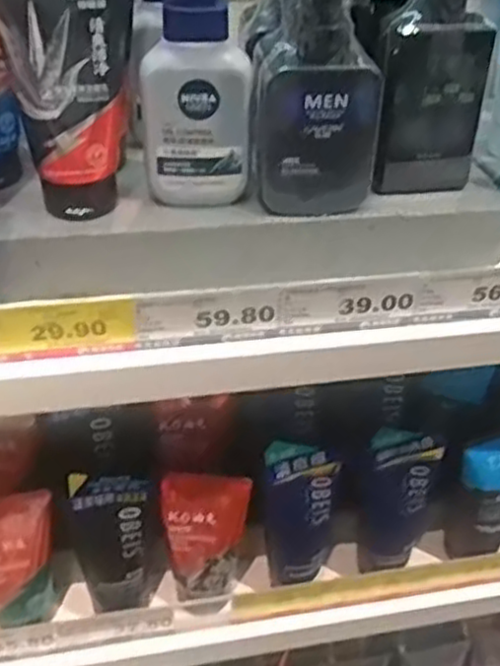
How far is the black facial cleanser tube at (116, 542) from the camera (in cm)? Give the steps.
Edges: (107, 475), (117, 611)
Real size ≈ 10.5 cm
Size in pixels = sqrt((117 - 107)^2 + (611 - 475)^2) = 136 px
Focal length ≈ 740 px
Distance from the camera = focal length * real size / size in pixels = 740 * 10.5 / 136 = 57.1 cm
